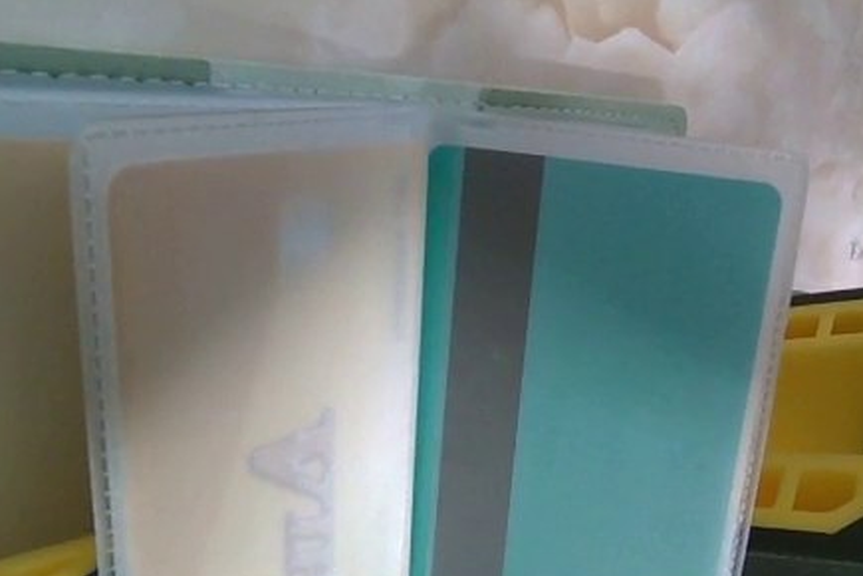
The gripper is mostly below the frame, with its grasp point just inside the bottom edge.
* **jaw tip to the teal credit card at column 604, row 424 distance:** 2.2 cm
